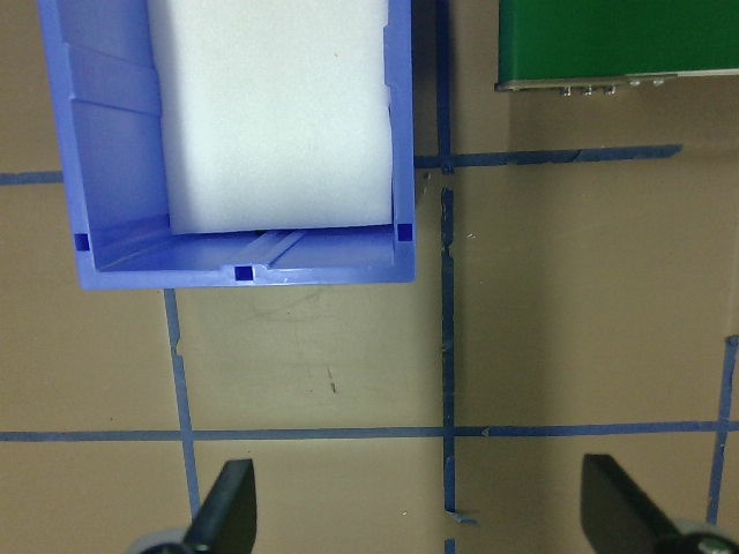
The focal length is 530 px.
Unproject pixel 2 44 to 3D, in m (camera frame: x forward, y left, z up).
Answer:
(0.423, 0.296, 0.186)

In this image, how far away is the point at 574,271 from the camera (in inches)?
17.35

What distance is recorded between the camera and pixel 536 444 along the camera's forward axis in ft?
1.570

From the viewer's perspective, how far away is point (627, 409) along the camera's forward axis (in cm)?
46.6

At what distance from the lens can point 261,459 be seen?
1.629 feet

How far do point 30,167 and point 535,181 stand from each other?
41.5cm

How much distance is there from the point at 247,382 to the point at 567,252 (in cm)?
29.8

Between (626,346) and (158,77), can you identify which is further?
(626,346)

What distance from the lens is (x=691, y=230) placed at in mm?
428

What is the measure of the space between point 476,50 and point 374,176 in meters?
0.124

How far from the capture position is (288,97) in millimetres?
391

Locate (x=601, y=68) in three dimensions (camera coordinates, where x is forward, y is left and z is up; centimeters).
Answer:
(34.0, -14.5, 13.3)

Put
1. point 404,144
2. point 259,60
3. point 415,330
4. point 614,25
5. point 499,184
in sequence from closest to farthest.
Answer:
point 404,144 → point 614,25 → point 259,60 → point 499,184 → point 415,330

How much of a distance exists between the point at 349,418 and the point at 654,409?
26.7 centimetres

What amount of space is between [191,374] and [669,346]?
416 mm

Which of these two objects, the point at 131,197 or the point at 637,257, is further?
the point at 637,257

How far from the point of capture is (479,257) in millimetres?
442

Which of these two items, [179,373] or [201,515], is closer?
[201,515]

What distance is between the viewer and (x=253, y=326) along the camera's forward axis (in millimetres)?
466

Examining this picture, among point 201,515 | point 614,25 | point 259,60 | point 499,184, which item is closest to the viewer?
point 201,515

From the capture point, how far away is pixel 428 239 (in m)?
0.441

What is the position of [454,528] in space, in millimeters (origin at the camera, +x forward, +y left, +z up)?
(502, -75, -236)

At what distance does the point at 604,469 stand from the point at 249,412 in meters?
0.401
